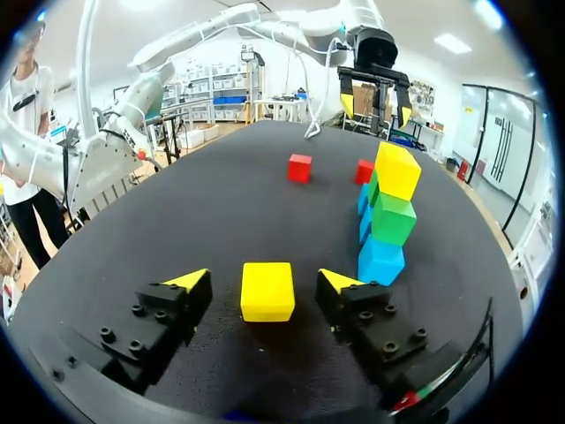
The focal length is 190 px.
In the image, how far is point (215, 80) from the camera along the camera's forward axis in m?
3.818

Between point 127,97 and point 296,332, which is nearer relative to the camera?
point 296,332

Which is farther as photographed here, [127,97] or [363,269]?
[127,97]

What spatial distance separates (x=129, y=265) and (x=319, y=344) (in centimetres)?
17.1

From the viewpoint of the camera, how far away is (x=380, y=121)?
2.027m

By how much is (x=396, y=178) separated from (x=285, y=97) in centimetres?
266.6

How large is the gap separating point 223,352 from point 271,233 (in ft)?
0.381

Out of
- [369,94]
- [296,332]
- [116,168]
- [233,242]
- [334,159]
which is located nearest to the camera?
[296,332]

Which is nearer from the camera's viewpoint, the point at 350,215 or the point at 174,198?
the point at 350,215

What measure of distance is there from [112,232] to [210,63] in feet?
17.046

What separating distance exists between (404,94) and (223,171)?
0.340m

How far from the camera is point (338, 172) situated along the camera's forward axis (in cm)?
29.4

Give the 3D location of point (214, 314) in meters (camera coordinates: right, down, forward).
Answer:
(-0.038, 0.075, 0.109)

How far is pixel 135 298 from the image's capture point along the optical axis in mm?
107

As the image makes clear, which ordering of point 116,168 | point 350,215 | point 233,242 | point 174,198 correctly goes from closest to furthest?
1. point 233,242
2. point 350,215
3. point 174,198
4. point 116,168

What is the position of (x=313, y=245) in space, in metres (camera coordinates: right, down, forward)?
(0.040, 0.037, 0.166)

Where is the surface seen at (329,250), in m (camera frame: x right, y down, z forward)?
(0.054, 0.041, 0.160)

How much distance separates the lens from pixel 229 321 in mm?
106

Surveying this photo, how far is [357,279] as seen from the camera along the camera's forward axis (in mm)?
132

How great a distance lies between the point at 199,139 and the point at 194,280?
3131 mm

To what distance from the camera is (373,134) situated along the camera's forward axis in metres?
2.212

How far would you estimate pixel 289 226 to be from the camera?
0.612 feet

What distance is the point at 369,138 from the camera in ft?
1.742
